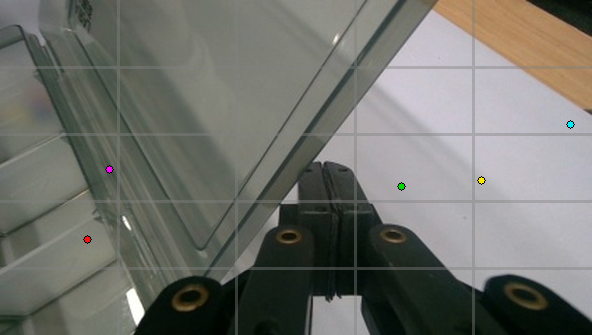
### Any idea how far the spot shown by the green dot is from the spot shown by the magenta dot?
The 3D distance between the spot shown by the green dot and the spot shown by the magenta dot comes to 14.5 centimeters.

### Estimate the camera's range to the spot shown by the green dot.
In camera coordinates, the spot shown by the green dot has a depth of 16.8 centimeters.

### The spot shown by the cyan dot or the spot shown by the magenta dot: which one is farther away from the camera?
Between the spot shown by the cyan dot and the spot shown by the magenta dot, the more distant from the lens is the spot shown by the cyan dot.

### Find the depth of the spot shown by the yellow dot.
The spot shown by the yellow dot is at a depth of 16.8 centimeters.

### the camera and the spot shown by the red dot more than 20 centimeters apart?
Nope.

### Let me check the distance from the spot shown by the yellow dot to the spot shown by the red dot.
Between the spot shown by the yellow dot and the spot shown by the red dot, the distance is 19.8 centimeters.

